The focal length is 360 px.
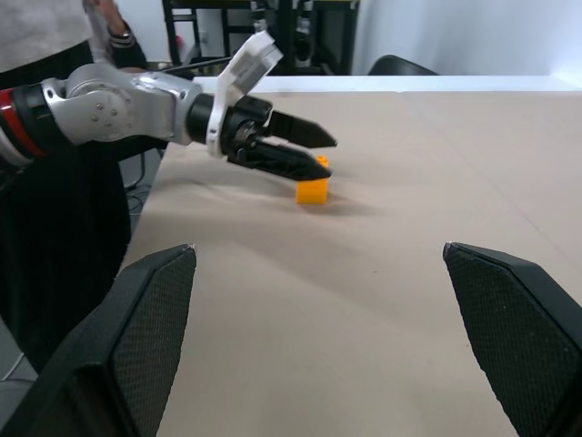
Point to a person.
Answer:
[55,27]

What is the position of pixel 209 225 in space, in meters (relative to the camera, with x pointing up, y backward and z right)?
(-0.007, -0.337, -0.072)

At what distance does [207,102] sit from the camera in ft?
1.074

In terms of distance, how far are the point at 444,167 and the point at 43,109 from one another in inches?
16.40

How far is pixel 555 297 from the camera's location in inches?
2.67

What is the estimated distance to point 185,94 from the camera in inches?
12.73

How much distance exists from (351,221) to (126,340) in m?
0.295

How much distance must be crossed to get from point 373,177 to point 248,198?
0.143 meters

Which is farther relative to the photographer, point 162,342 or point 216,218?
point 216,218

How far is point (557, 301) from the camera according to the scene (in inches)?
2.63

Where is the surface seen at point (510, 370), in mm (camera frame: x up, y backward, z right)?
(-32, -74, 47)

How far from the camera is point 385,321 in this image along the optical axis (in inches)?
9.78

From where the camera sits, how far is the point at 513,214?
0.358 m

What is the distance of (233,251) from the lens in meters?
0.308

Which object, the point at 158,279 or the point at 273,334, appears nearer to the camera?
the point at 158,279

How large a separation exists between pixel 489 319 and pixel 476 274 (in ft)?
0.035

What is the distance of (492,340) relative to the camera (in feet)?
0.262

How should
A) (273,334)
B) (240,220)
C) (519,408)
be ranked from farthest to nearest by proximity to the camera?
(240,220), (273,334), (519,408)
